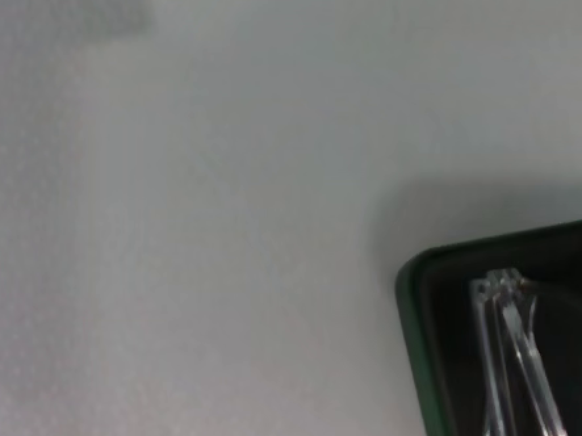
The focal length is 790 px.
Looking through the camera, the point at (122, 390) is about 199 millimetres away.
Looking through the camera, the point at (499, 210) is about 223 millimetres away.
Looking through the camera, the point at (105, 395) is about 198 millimetres away.
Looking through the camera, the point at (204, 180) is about 213 millimetres away.
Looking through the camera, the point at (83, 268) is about 204 millimetres away.
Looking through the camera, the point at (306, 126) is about 220 millimetres away.
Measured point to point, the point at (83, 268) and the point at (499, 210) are 113 millimetres apart.
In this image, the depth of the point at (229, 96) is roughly 219 millimetres.
